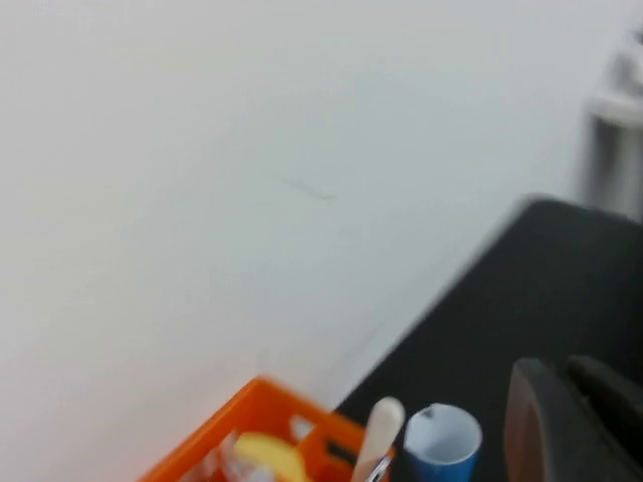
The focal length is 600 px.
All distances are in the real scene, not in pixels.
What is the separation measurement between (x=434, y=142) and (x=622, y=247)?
358 millimetres

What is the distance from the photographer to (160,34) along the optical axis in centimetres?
34.9

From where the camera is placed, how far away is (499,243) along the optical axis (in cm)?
86.4

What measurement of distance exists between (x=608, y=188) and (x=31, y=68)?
1.134 meters

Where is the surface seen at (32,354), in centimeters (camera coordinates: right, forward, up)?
(-15.7, 33.6, -5.8)

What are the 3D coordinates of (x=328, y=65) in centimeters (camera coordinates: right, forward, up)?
(0.8, 47.0, 14.2)

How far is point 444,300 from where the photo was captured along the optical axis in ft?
2.557

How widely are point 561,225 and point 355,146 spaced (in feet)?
1.572

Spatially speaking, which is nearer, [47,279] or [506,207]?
[47,279]

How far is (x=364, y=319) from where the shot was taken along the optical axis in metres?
0.642

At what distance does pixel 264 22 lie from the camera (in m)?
0.408

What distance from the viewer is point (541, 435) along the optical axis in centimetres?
8.9

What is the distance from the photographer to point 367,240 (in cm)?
59.7

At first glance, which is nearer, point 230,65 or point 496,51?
point 230,65

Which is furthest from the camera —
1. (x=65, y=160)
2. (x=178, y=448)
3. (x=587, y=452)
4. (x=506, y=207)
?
(x=506, y=207)

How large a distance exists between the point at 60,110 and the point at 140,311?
0.136 metres

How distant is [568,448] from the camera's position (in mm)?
81

